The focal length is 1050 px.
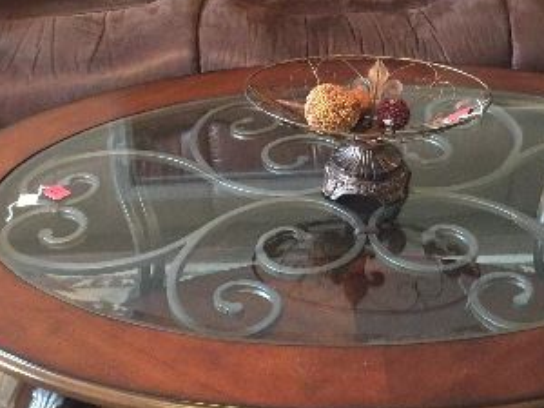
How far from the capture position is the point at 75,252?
1.24m

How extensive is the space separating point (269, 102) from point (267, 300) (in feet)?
1.18

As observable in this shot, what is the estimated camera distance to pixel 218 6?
1.95 metres

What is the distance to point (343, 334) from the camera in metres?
1.07

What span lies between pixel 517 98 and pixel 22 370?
88 centimetres

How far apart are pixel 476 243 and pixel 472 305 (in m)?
0.13

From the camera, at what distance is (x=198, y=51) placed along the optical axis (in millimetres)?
1855

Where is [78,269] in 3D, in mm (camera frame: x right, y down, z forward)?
(-214, 71, 1203)

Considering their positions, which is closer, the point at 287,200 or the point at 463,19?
the point at 287,200

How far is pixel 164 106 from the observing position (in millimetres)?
1580

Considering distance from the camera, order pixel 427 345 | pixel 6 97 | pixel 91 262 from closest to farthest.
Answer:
pixel 427 345
pixel 91 262
pixel 6 97

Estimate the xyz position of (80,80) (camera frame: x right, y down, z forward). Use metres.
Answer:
(-0.33, -0.21, 1.84)

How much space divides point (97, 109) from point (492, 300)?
28.1 inches

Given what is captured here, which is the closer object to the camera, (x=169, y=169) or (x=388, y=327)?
(x=388, y=327)

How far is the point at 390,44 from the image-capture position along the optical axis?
73.6 inches

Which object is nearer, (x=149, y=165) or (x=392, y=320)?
(x=392, y=320)

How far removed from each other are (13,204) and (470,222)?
564mm

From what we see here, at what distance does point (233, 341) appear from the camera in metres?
1.05

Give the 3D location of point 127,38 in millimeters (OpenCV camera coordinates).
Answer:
(-257, -295, 1883)

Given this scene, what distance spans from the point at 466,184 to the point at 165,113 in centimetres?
47

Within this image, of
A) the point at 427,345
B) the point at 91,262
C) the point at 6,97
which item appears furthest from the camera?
the point at 6,97

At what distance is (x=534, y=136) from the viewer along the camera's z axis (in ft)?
4.80

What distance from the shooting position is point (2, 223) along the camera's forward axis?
4.22ft
